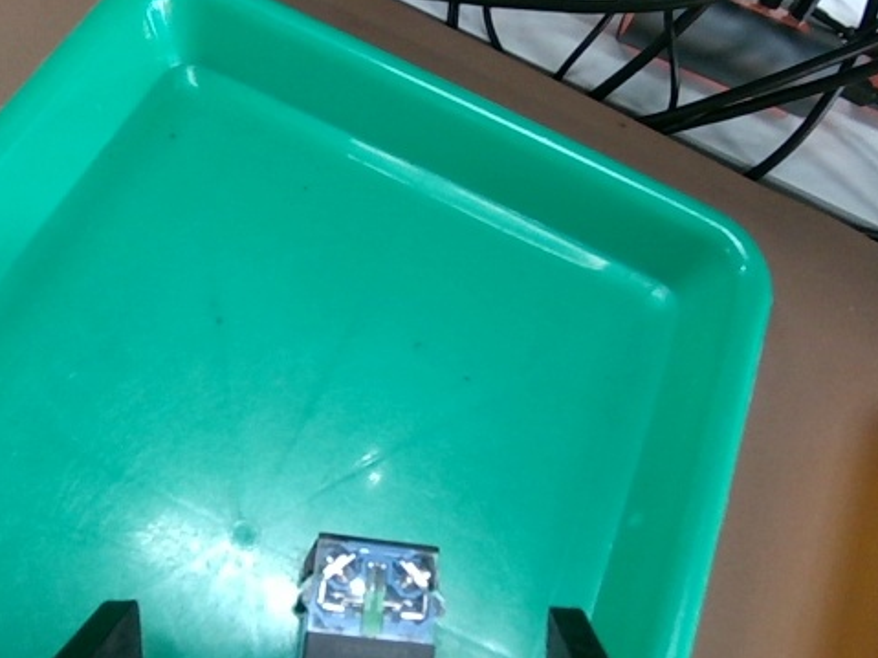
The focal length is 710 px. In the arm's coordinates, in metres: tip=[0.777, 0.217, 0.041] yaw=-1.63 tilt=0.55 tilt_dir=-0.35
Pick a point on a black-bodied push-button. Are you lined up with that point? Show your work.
Black-bodied push-button: at (371, 613)
Where the gripper would land: (342, 629)
Offset right in the image ≈ 0.007 m
Offset up in the image ≈ 0.003 m
Image right, in the arm's axes = (cos(yaw), sin(yaw)) = (cos(-1.63), sin(-1.63)) = (-0.059, -0.998)
Image up, in the arm's axes = (-sin(yaw), cos(yaw)) = (0.998, -0.059)
Move = offset right × image right + offset up × image up = 0.007 × (-0.059, -0.998) + 0.003 × (0.998, -0.059) = (0.003, -0.007) m
Target = tip + move = (0.777, 0.217) + (0.003, -0.007) = (0.780, 0.210) m
Length of the move = √(0.003² + (-0.007)²) = 0.008 m
Lined up (within 0.02 m)? 0.008 < 0.02, so yes
